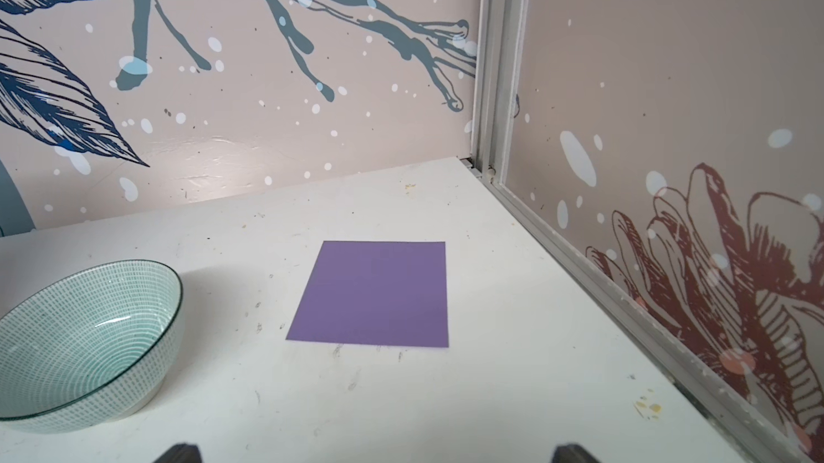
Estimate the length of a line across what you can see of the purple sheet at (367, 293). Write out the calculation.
Actual size ≈ 11.7 cm
Opposite edges: (304, 293), (446, 294)
Apparent size = √((446 − 304)² + (294 − 293)²) = 142 px
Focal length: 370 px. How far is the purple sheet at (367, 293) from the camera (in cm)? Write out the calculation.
Depth = focal length × actual size / apparent size = 370 × 11.7 / 142 = 30.5 cm
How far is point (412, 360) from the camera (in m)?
0.256
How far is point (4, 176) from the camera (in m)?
0.423
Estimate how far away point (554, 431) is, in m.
0.212
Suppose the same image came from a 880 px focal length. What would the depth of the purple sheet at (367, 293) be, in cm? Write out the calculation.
Depth = focal length × actual size / apparent size = 880 × 11.7 / 142 = 72.5 cm
